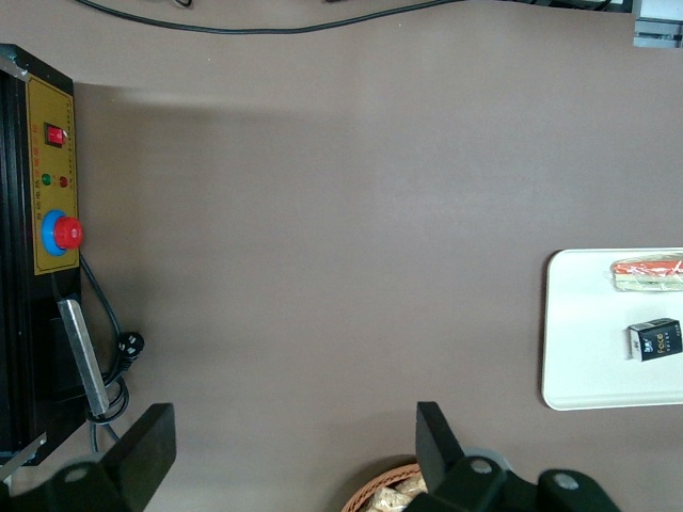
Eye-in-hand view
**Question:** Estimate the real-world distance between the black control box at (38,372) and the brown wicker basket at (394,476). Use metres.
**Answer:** 0.480

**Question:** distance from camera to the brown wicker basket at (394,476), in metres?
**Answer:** 0.607

